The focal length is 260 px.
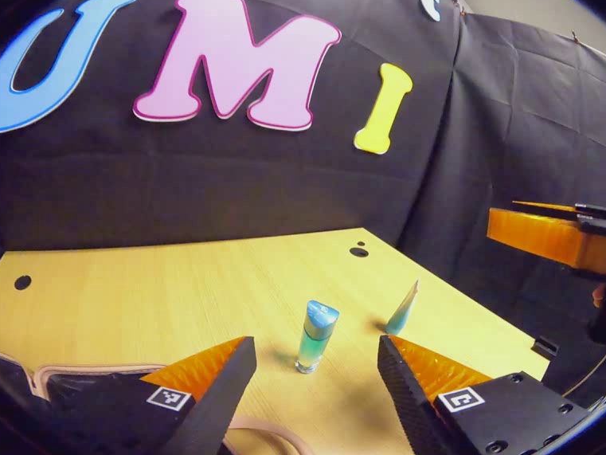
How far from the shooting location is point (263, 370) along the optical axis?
11.88 inches

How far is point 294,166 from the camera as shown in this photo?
56.2cm

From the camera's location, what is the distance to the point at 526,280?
71.8 centimetres

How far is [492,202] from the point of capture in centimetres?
67.7

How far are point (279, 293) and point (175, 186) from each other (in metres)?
0.31

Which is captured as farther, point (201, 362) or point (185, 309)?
point (185, 309)

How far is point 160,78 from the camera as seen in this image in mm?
317

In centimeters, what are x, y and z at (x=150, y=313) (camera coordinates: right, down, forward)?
(-26.3, 16.5, 35.5)

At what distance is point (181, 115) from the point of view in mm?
379

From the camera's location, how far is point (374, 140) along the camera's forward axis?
61.6 centimetres

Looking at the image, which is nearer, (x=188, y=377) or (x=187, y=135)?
(x=188, y=377)

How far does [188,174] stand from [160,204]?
9.0cm

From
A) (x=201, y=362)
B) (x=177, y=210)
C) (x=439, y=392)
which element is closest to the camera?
(x=439, y=392)

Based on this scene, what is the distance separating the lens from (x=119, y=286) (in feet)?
1.28

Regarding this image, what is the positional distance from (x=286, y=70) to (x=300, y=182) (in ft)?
0.96

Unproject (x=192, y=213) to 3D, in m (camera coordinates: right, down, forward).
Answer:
(-0.238, -0.034, 0.510)

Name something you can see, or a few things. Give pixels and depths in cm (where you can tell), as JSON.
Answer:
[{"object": "light wooden table", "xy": [151, 292], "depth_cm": 40.4}, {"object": "suitcase", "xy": [72, 384]}, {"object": "blue-green skin care bottle", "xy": [316, 335]}, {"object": "small pale-blue tube", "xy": [403, 310], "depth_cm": 36.9}]

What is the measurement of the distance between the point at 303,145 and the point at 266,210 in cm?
19.3
